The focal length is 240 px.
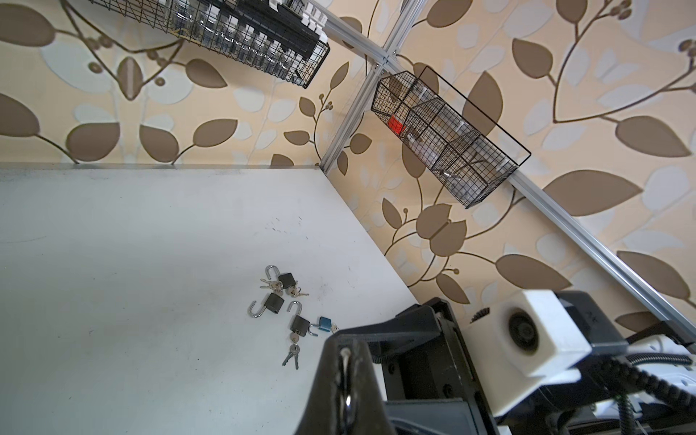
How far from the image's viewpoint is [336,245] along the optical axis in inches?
27.93

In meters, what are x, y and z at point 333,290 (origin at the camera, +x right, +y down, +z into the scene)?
(-0.035, 0.169, 0.599)

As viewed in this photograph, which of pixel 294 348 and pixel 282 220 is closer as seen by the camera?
pixel 294 348

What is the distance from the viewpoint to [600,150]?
1.645 ft

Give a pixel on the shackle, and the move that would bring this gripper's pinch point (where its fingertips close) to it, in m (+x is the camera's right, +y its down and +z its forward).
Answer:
(344, 361), offset (0.000, -0.006, -0.014)

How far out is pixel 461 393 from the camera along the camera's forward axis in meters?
0.151

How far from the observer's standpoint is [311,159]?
0.934 m

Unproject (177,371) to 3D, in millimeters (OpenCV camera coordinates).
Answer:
(-250, 212, 356)

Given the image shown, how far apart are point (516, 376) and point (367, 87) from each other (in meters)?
0.827

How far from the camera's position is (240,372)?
0.395 m

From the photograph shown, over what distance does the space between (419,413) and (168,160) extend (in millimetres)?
704

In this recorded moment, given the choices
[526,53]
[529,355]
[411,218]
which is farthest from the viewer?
[411,218]

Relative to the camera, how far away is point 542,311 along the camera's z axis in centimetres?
12.0

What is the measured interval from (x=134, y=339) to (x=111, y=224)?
20.7cm

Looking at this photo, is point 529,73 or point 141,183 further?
point 529,73

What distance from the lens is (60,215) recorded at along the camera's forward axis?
402 mm

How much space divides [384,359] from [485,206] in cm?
58.6

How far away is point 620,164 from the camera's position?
48.6cm
